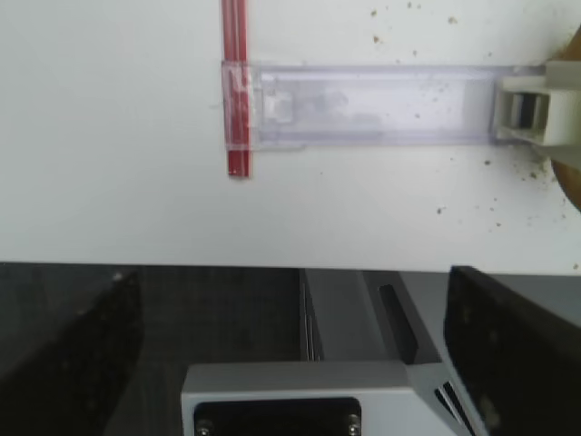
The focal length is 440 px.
Between the point at (280, 130) and the point at (112, 398), the one that lies farther from the camera is the point at (280, 130).
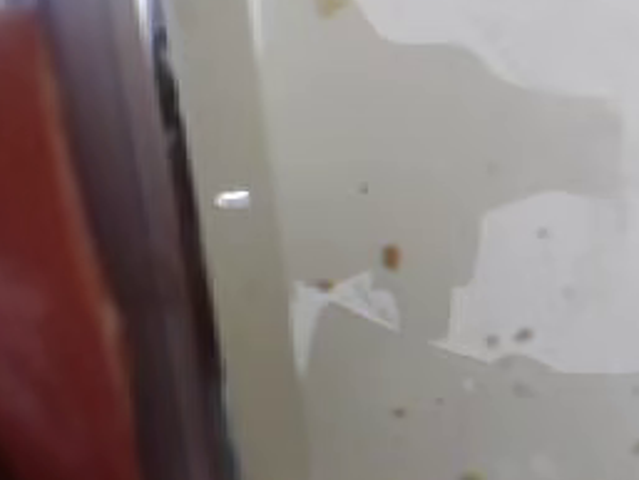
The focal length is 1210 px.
Between the point at (98, 210) and the point at (13, 339), the one that lies farther from the camera is the point at (98, 210).
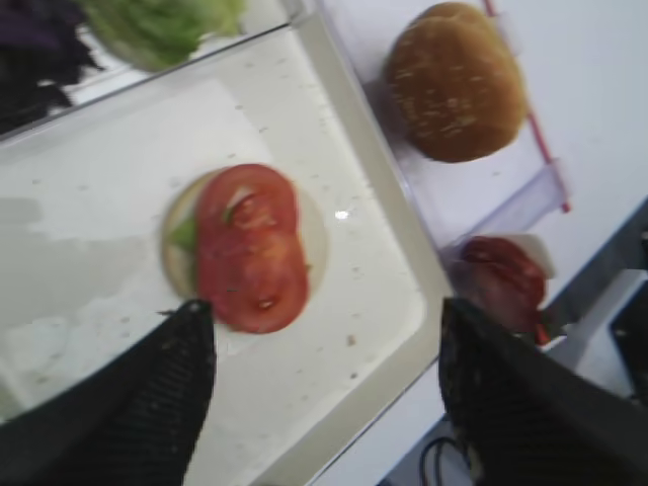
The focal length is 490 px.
Between the point at (575, 269) and the point at (95, 48), the one that lies farther from the camera is the point at (575, 269).
